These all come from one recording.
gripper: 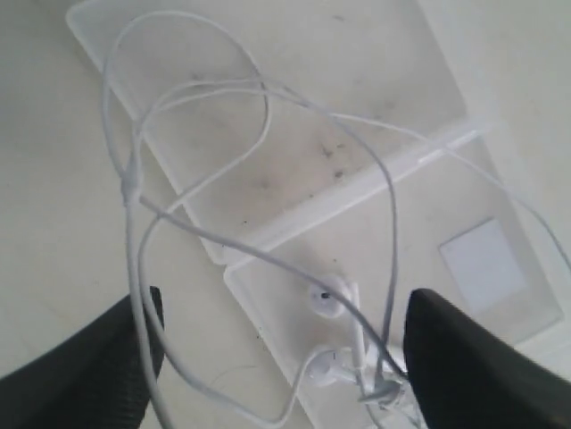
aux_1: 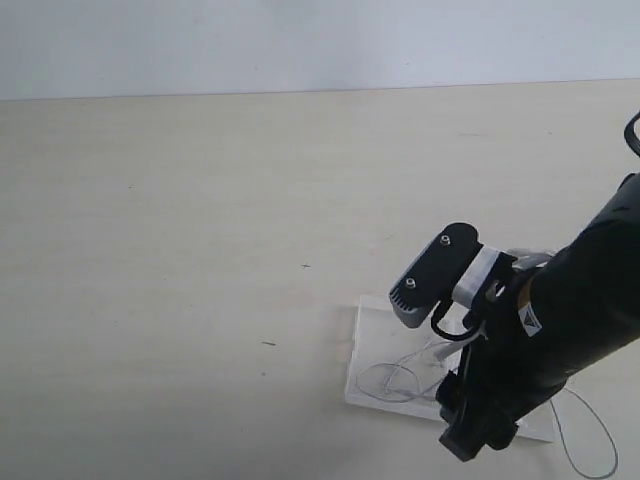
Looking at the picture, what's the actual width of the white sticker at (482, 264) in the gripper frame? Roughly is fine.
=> 25 millimeters
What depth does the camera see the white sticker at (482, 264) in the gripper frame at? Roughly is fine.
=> 175 millimeters
